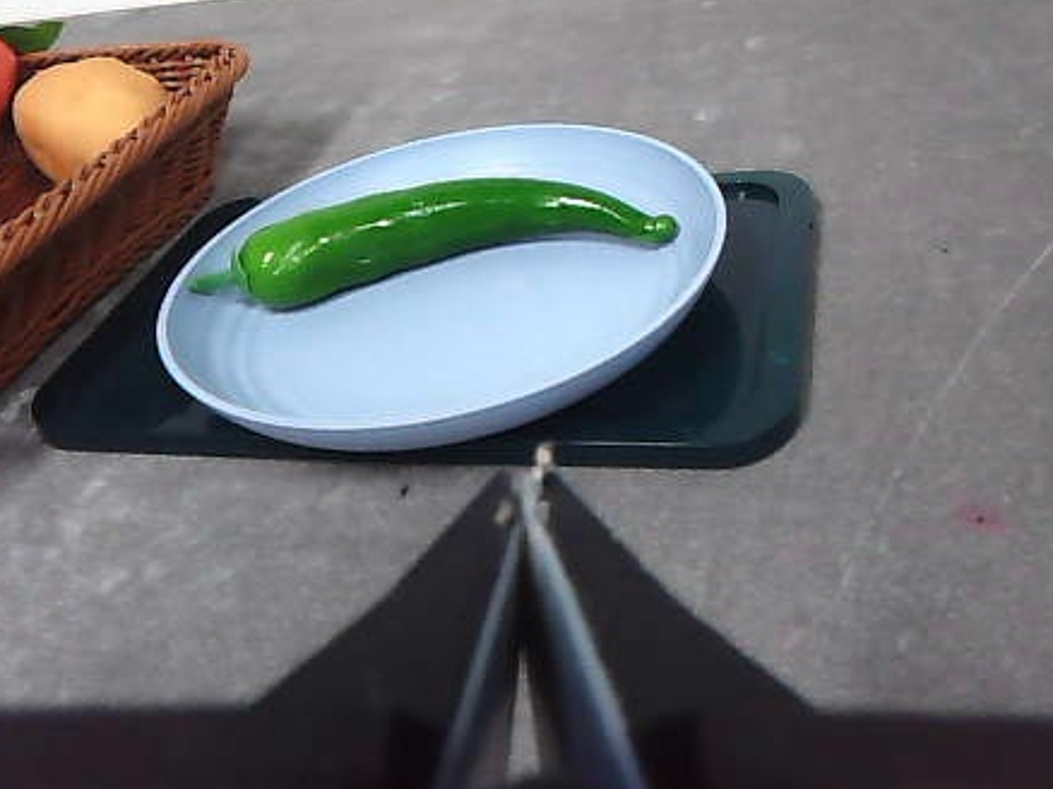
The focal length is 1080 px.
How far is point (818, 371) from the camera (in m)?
0.329
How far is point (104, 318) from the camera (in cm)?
43.8
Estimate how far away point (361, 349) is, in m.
0.379
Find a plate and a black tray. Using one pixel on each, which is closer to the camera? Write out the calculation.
Plate: at (465, 347), depth ≈ 36.9 cm
Black tray: at (715, 400), depth ≈ 32.3 cm
Compare the depths: 32.3 < 36.9
Closer: black tray
